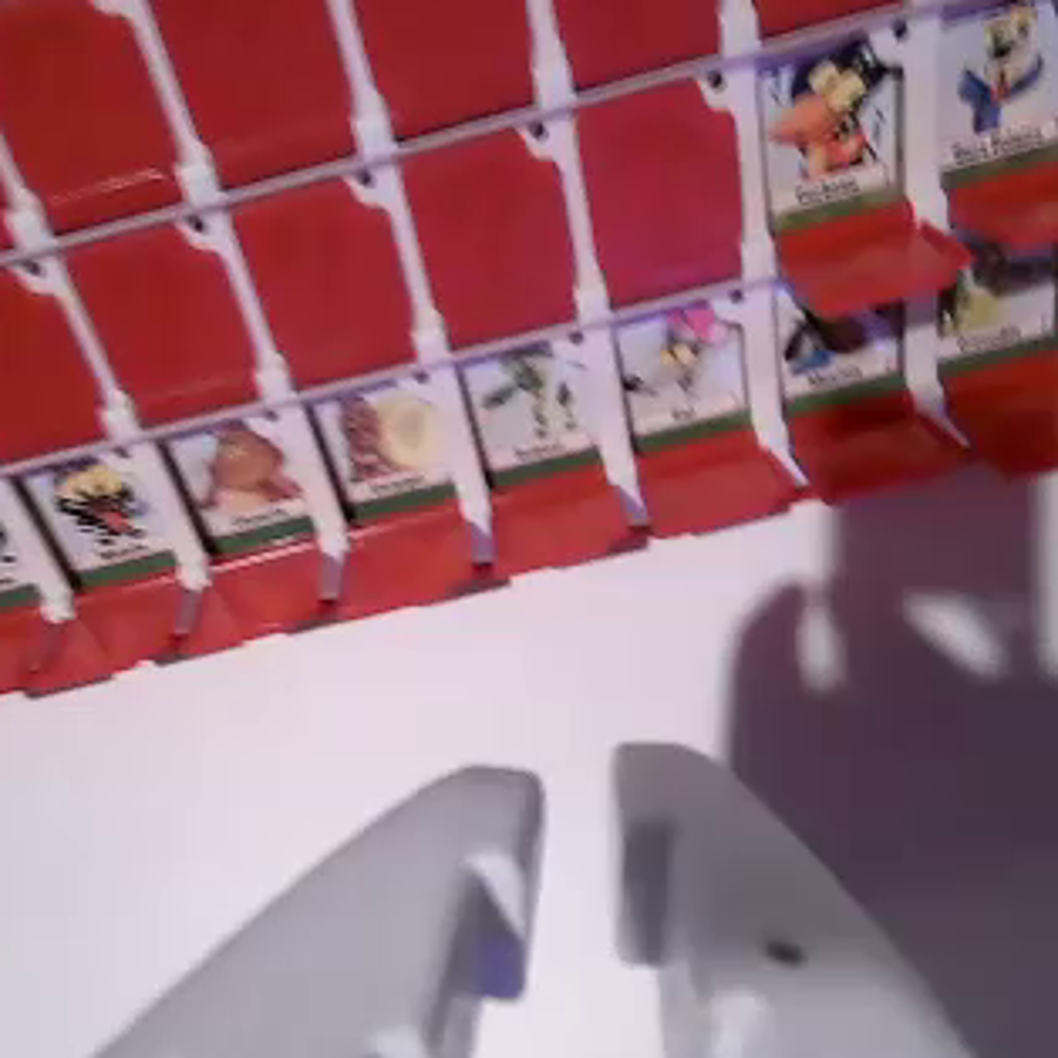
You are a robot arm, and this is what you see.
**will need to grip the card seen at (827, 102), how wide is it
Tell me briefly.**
Something like 23 millimeters.

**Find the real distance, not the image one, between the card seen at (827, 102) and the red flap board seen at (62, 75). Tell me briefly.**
About 129 millimeters, straight-line.

